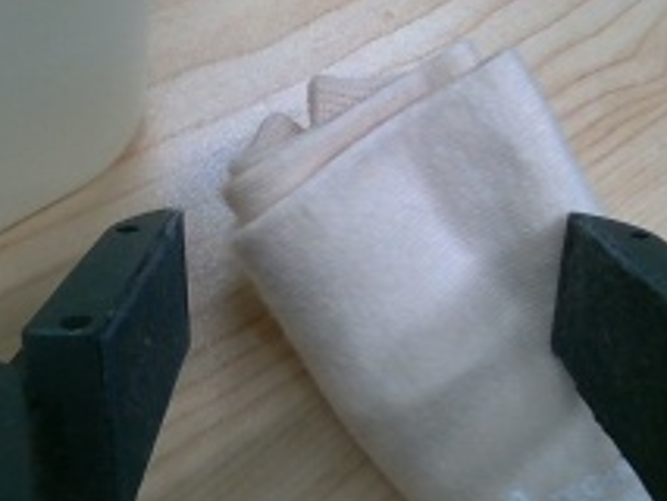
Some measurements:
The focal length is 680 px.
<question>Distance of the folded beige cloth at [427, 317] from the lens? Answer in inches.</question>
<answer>3.9in</answer>
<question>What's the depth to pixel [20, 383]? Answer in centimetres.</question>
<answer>6.6cm</answer>
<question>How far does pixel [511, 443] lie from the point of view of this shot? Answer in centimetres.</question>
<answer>9.9cm</answer>
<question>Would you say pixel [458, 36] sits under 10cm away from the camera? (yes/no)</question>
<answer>No</answer>
